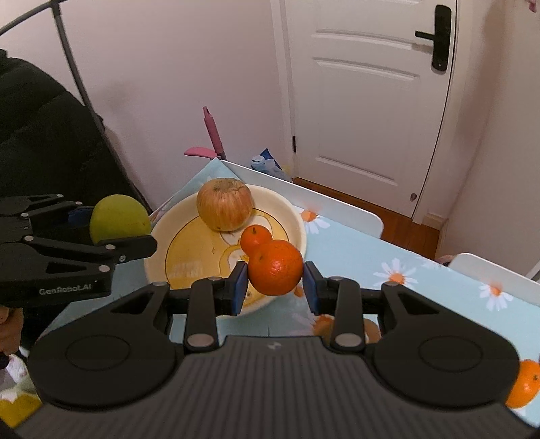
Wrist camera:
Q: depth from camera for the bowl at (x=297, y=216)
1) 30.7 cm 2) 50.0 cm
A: 1)
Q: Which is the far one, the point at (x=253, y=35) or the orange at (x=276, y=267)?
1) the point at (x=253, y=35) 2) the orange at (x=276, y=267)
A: 1)
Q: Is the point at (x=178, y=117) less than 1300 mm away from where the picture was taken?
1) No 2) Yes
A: 2)
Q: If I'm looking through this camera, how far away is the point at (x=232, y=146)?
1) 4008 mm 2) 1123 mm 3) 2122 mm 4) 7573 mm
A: 2)
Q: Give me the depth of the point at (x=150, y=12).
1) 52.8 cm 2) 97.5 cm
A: 1)
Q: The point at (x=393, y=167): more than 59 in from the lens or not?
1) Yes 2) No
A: 2)
